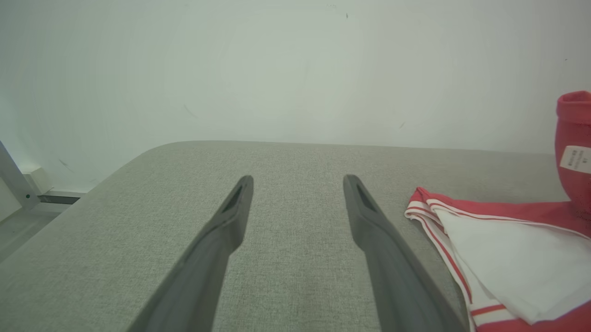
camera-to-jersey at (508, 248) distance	0.214 m
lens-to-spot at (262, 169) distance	0.360 m
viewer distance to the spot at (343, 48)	0.535 m
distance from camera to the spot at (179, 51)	0.545 m
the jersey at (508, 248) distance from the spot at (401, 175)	0.163 m
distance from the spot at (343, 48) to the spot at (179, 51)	0.403 m
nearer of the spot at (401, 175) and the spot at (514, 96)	The spot at (401, 175)
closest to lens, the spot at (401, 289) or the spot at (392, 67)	The spot at (401, 289)
